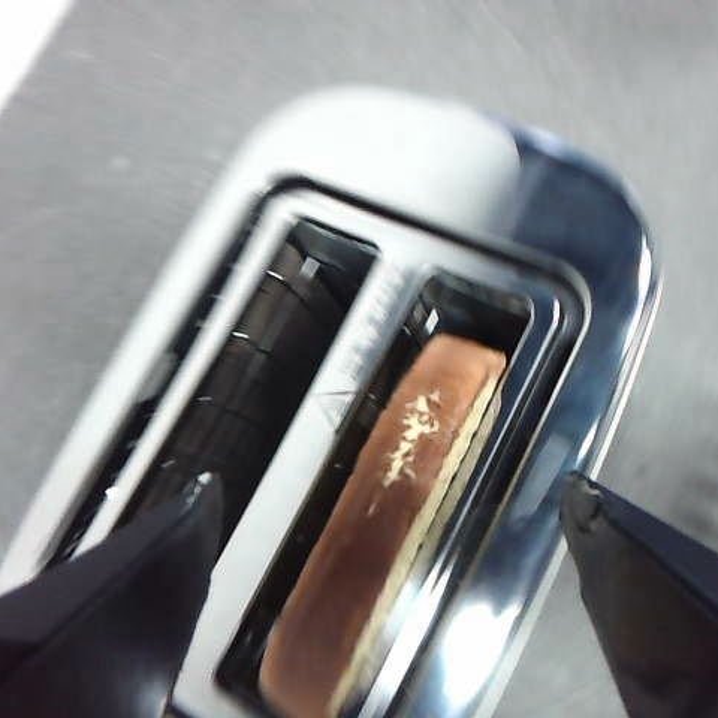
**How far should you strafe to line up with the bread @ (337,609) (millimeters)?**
Left by 12 mm

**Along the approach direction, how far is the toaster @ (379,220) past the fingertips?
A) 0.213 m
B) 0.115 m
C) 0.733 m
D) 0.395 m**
B)

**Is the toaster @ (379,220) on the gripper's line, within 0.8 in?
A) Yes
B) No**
B)

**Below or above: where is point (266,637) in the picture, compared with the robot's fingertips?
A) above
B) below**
B)

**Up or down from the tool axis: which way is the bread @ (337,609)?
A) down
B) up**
A)

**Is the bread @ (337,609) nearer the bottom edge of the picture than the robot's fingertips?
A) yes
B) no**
A)

